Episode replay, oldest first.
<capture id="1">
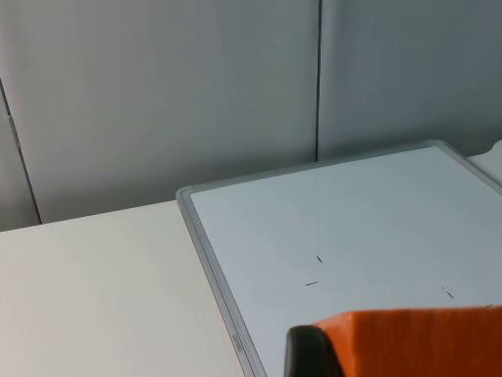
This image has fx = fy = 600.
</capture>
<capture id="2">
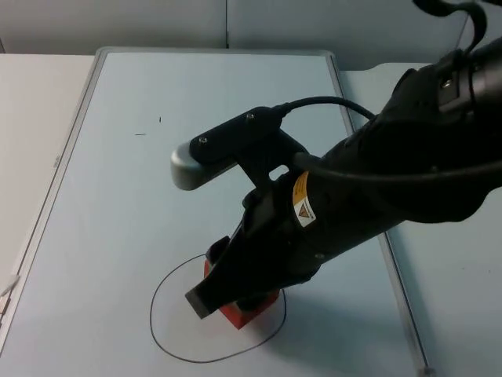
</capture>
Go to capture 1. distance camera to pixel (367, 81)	82.5 cm
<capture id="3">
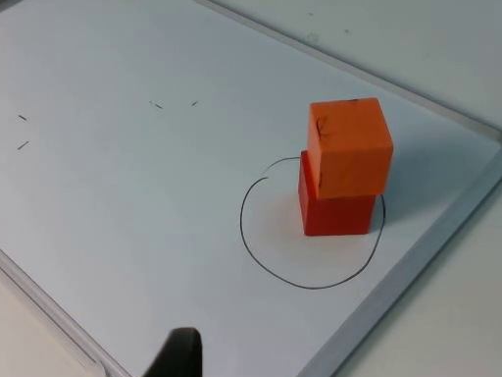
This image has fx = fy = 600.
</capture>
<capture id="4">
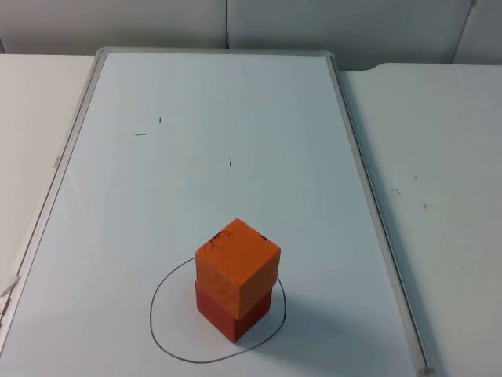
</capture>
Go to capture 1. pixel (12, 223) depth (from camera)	79.3 cm
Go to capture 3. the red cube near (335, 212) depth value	46.8 cm
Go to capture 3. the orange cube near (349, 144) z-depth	41.8 cm
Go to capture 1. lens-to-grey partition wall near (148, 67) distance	73.5 cm
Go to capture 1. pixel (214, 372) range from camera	54.0 cm
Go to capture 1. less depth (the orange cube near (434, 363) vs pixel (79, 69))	The orange cube near (434, 363)
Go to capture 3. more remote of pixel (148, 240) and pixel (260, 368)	Pixel (148, 240)
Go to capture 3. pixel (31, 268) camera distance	47.8 cm
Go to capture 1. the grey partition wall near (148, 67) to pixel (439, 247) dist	40.0 cm
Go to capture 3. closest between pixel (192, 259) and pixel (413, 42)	Pixel (192, 259)
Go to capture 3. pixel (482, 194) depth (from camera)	52.0 cm
